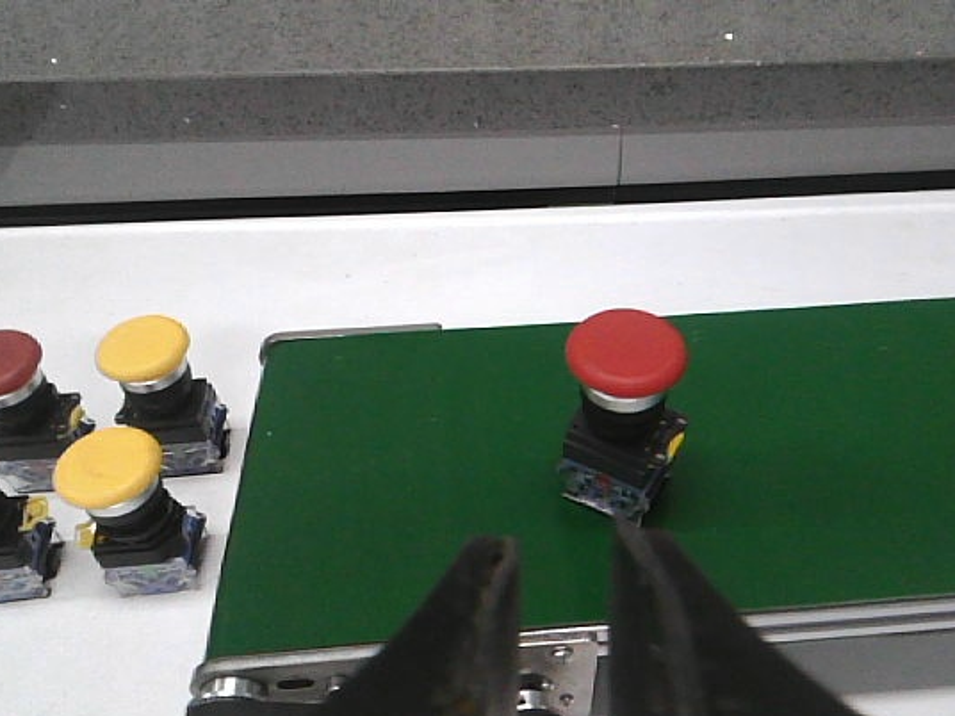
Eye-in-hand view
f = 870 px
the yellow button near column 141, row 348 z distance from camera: 372mm
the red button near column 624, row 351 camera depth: 277mm
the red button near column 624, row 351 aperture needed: 39mm
